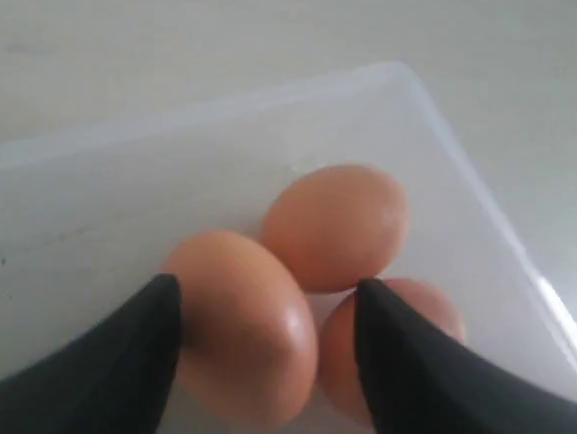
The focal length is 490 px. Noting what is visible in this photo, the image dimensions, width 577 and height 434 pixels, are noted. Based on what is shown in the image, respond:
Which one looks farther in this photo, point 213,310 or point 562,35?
point 562,35

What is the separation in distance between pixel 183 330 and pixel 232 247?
2.6cm

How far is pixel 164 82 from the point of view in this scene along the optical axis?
0.208 meters

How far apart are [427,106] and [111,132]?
0.166 m

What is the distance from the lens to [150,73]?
207 millimetres

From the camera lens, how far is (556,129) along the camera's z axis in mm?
301

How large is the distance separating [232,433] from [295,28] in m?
0.192

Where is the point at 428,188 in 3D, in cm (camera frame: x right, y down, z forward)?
(6.9, -1.4, 24.1)

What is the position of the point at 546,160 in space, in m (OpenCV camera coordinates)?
(0.148, -0.033, 0.285)

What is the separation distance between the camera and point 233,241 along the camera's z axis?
5.54 inches

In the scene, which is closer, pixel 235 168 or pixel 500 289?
pixel 235 168

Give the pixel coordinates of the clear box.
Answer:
(480,185)

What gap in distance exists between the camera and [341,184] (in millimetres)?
168

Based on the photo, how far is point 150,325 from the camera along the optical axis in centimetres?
10.9

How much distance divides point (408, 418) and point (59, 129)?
0.505 feet

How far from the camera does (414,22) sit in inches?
11.52

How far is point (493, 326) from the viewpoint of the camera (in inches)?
8.70

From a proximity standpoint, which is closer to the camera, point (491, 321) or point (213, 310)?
point (213, 310)
